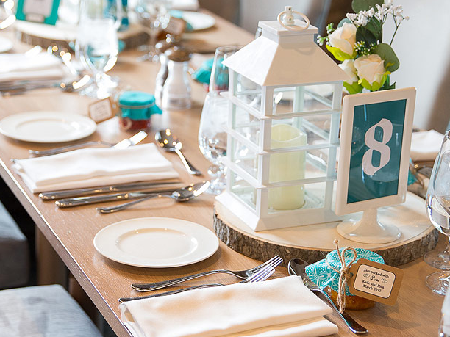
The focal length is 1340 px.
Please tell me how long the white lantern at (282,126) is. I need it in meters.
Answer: Around 0.25 metres
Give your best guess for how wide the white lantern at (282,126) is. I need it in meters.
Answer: Around 0.12 metres
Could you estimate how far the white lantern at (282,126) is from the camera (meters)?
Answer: Around 1.53 metres
